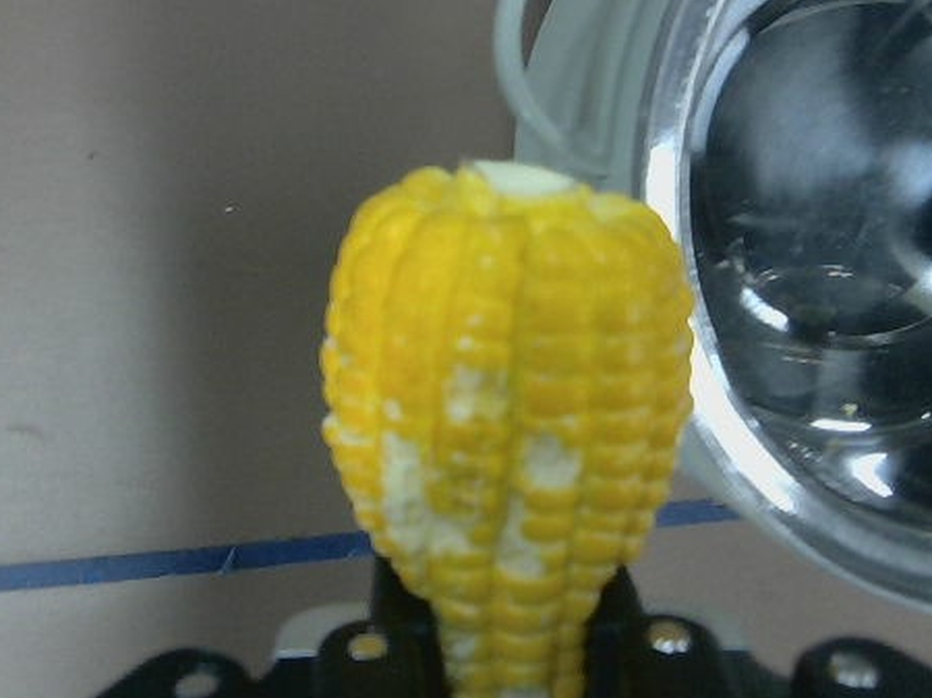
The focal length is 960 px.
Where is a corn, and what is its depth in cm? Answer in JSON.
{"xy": [506, 349], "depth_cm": 11.9}
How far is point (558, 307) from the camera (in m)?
0.121
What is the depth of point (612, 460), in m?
0.124
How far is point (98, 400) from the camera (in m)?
0.355
